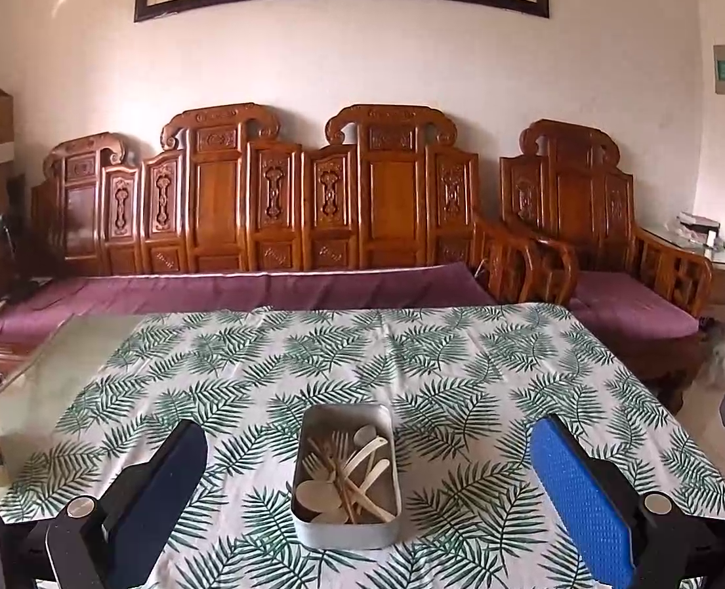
Going by depth from the camera, is the purple cushion at (266, 290) the nearer one relative to the grey rectangular metal tin at (348, 530)?
[A] Yes
[B] No
B

Is it the case that the spot at (463, 460) is closer to the camera than the spot at (620, 179)?
[A] Yes
[B] No
A

What distance separates the spot at (447, 269) from the camera?
[A] 0.2 m
[B] 1.5 m
[C] 0.5 m
[D] 0.8 m
B

Guess how far the spot at (699, 192) is from the lens.
[A] 1.6 m
[B] 0.2 m
[C] 0.4 m
[D] 0.8 m
A

Next, the distance between the purple cushion at (266, 290) and the spot at (527, 169).
[A] 2.7 m
[B] 1.8 m
[C] 1.2 m
C

